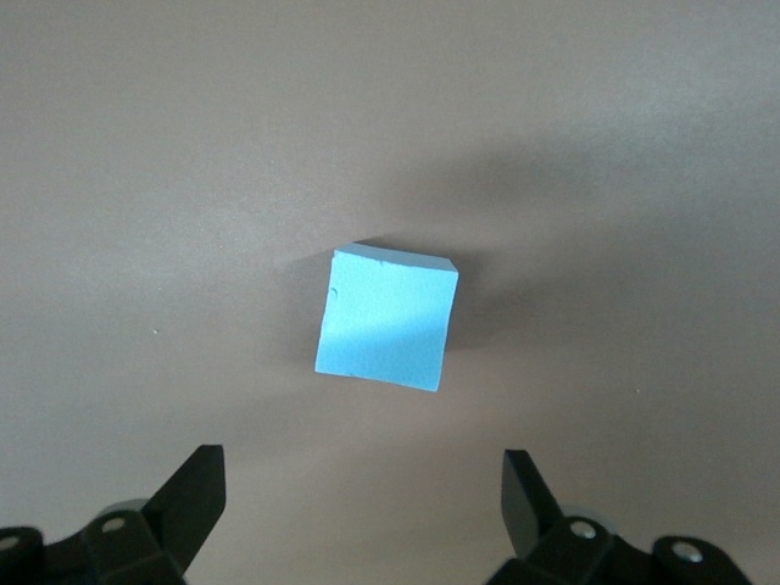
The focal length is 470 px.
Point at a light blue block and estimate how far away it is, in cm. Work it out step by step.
Location: (388, 305)
Opposite edges: (325, 306), (447, 326)
Span in the image = √((447 − 325)² + (326 − 306)²) = 124 px
Real span ≈ 5.5 cm
Distance from the camera = focal length × real span / span in the image = 470 × 5.5 / 124 = 20.8 cm
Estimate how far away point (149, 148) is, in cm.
26.4
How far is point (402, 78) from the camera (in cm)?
25.5
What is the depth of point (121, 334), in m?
0.283
